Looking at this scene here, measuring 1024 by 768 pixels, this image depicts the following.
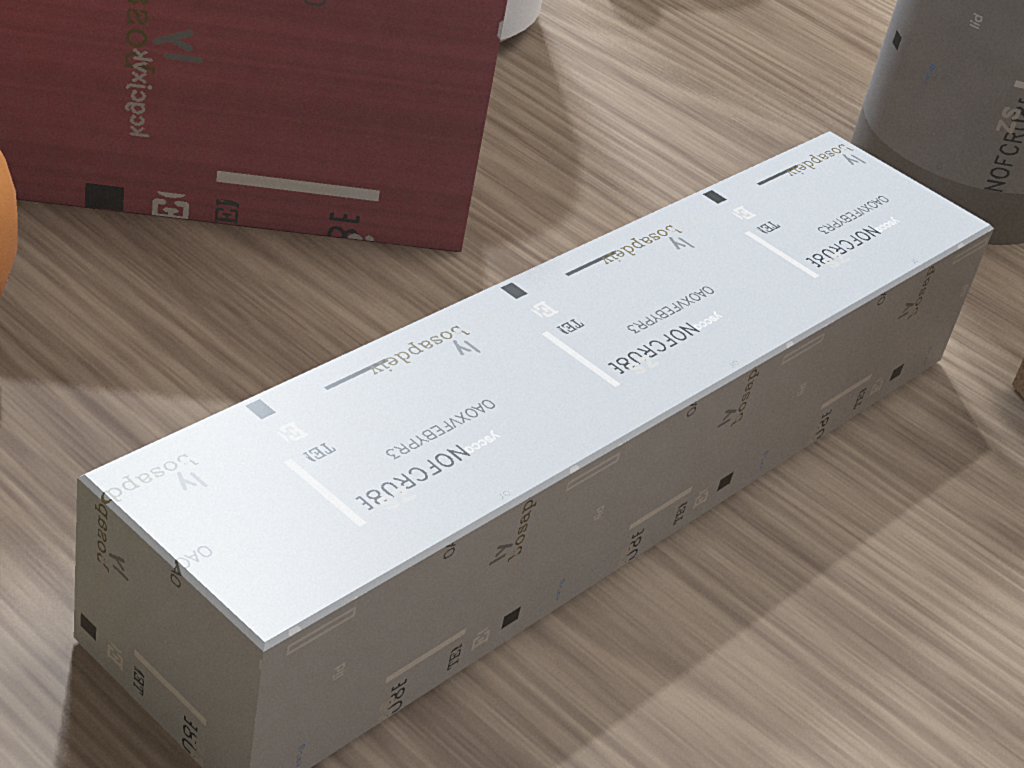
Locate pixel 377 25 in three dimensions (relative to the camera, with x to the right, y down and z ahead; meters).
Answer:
(-0.027, -0.072, 0.355)

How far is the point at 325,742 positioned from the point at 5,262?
0.108m

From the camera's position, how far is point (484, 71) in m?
0.362

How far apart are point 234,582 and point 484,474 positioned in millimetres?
46

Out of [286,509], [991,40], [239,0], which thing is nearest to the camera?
[286,509]

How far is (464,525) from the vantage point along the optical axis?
0.269 metres

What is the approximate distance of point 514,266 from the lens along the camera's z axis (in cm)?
39.0

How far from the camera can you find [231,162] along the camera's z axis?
0.373 metres

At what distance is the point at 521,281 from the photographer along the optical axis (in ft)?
1.056

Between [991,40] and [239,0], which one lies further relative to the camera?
[991,40]

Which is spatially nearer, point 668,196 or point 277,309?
point 277,309

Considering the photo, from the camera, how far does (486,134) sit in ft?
1.418

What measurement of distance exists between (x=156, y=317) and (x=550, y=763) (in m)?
0.129

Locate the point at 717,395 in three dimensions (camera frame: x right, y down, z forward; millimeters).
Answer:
(36, 2, 310)

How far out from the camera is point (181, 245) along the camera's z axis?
375mm

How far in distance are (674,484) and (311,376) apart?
7.0cm

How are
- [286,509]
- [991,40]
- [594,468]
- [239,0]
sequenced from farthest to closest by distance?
[991,40] > [239,0] > [594,468] > [286,509]

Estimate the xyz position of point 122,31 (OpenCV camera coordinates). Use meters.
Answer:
(-0.078, -0.070, 0.353)

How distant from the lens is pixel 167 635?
0.262 metres

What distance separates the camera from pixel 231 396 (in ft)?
1.115

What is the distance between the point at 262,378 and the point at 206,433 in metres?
0.071

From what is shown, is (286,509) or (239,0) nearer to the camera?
(286,509)

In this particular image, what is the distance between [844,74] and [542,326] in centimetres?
21.1
